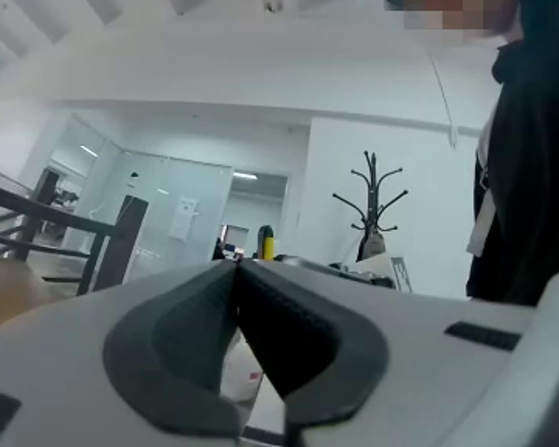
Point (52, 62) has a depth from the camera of 2.05 metres.
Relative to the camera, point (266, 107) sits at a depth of 1.63 metres.
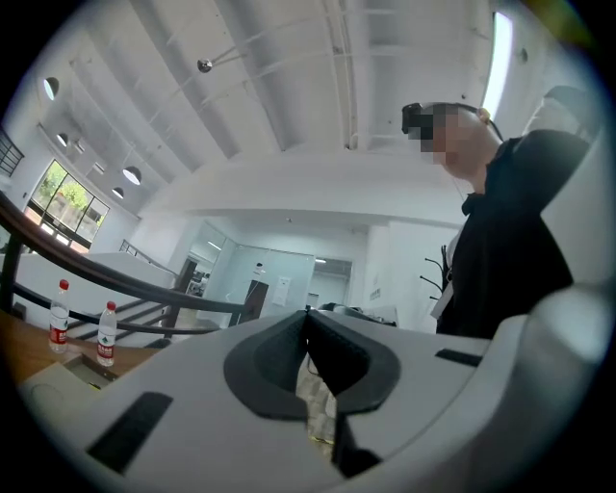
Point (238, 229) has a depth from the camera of 4.10 metres.
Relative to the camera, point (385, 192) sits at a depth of 1.54 metres.
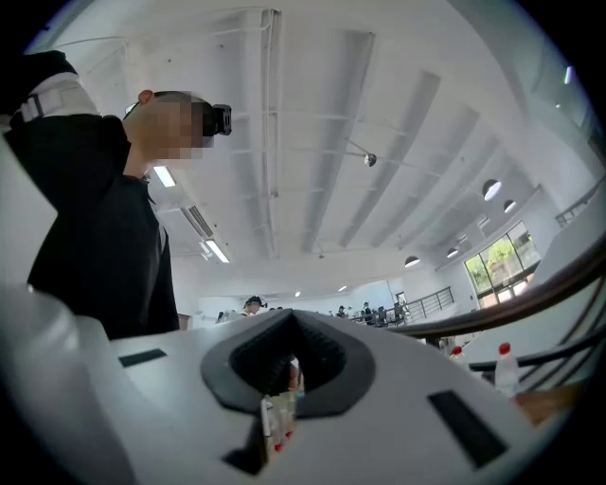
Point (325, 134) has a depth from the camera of 2.06 metres.
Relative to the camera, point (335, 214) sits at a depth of 3.75 metres.
